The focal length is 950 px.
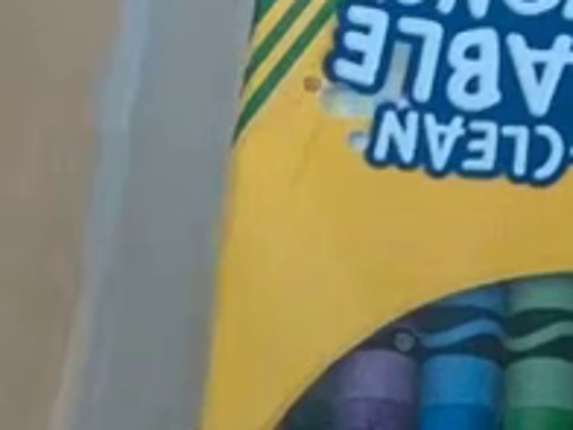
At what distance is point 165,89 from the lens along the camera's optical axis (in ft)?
0.622

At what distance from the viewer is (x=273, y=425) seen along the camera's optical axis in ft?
0.269

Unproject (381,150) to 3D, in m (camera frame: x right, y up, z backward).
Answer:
(0.009, 0.006, -0.090)

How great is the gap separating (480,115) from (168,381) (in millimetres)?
88

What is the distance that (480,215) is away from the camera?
86 mm

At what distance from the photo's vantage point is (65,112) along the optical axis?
0.615ft

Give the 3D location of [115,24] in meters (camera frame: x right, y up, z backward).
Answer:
(-0.032, 0.037, -0.198)

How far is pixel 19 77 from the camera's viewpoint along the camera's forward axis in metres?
0.192

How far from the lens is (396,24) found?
9.5 cm

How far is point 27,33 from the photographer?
0.645ft

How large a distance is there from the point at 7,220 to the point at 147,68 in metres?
0.039

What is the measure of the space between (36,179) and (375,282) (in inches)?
4.27

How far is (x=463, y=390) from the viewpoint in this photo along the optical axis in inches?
3.16

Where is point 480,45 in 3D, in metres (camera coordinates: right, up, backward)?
(0.019, 0.017, -0.092)

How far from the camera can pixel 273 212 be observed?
0.090 meters
